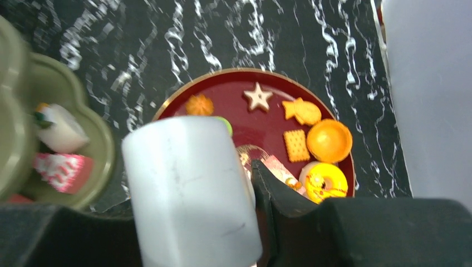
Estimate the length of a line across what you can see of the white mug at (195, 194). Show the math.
Real span ~ 4.0 cm
Edges: (132, 206), (247, 185)
Span in pixels = sqrt((247 - 132)**2 + (206 - 185)**2) = 117 px
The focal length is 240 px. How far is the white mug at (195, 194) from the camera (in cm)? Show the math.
Depth = focal length * real span / span in pixels = 240 * 4.0 / 117 = 8.2 cm
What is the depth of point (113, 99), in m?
0.359
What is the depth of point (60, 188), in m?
0.284
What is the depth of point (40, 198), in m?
0.302
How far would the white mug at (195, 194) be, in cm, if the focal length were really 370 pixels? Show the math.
Depth = focal length * real span / span in pixels = 370 * 4.0 / 117 = 12.6 cm
